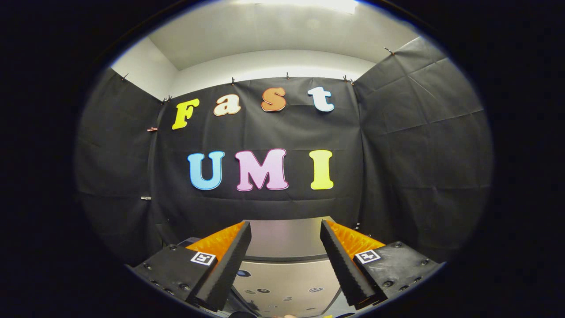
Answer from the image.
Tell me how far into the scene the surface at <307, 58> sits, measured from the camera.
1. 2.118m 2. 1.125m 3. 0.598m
2
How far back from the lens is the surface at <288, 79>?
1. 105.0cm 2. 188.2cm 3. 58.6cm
1
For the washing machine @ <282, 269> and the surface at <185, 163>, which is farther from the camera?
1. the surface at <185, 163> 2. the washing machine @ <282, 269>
1
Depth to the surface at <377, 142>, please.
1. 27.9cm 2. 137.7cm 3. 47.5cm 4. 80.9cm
4
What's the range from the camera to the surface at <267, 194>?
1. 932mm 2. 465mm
1
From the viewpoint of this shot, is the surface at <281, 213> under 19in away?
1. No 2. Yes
1
